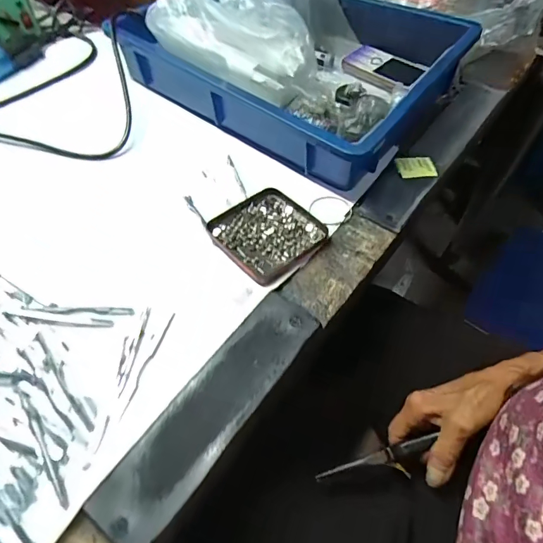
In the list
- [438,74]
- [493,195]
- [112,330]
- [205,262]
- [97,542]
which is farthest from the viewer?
[493,195]

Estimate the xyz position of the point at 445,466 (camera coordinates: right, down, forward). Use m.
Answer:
(0.145, 0.161, 0.329)

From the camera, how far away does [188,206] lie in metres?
0.443

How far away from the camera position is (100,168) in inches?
19.54

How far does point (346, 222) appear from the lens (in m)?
0.435

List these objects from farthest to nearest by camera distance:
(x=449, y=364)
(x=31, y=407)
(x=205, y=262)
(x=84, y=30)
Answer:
1. (x=84, y=30)
2. (x=449, y=364)
3. (x=205, y=262)
4. (x=31, y=407)

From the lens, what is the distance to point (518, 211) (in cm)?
136.2

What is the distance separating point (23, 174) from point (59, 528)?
15.87 inches

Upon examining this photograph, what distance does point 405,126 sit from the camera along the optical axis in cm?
57.0

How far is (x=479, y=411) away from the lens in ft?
1.077

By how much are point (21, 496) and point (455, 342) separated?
496 millimetres

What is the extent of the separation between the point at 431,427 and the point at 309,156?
1.032 feet

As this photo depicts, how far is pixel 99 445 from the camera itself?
29.1cm

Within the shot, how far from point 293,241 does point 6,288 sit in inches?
11.24

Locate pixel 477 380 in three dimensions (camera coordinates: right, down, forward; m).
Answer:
(0.179, 0.094, 0.346)

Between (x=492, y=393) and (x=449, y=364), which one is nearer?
(x=492, y=393)

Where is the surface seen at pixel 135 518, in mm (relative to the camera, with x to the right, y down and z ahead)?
(-89, 161, 260)

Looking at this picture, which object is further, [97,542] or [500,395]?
[500,395]

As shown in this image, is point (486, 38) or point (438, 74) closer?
point (438, 74)

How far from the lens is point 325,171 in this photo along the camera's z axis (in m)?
0.476

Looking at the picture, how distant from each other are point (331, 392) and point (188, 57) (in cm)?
48.1

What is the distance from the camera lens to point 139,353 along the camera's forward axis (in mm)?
337

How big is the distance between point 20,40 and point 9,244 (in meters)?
0.478
